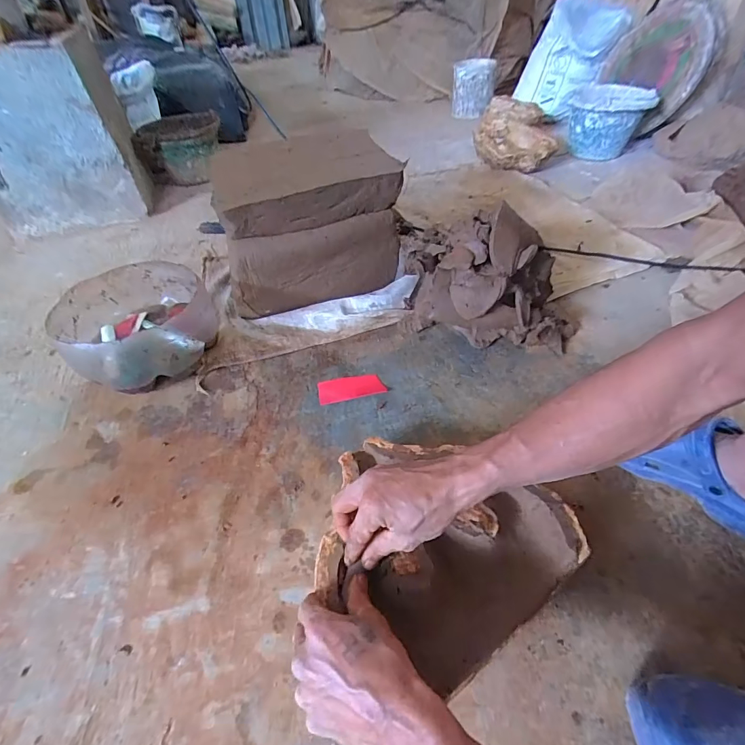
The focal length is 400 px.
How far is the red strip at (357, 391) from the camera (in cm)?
67.1
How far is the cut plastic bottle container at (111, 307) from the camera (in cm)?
71.8
